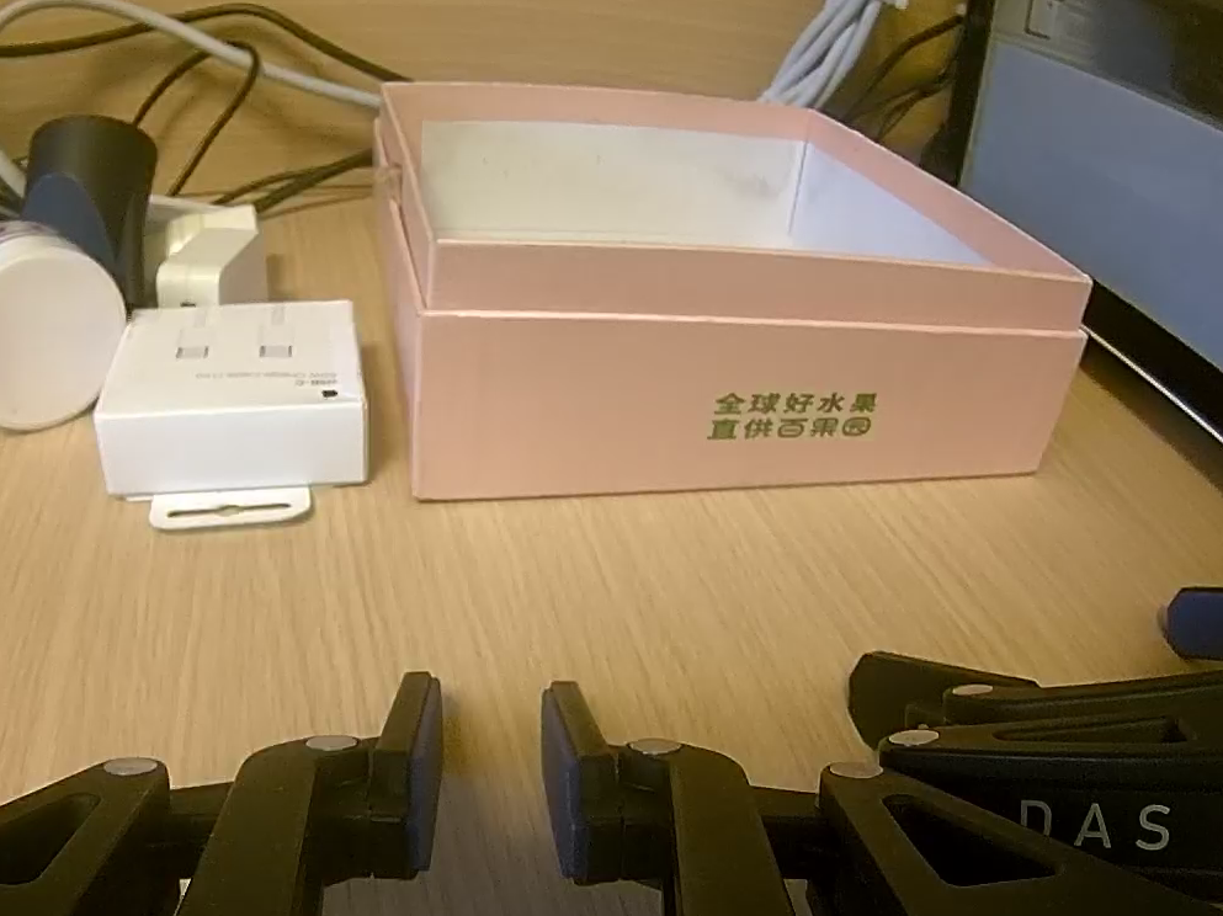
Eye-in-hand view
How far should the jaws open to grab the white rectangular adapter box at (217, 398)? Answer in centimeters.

~7 centimeters

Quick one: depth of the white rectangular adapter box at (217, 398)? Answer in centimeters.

~22 centimeters

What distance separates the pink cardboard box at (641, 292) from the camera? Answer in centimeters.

~22 centimeters

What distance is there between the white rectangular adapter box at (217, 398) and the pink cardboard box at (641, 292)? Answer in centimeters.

~11 centimeters

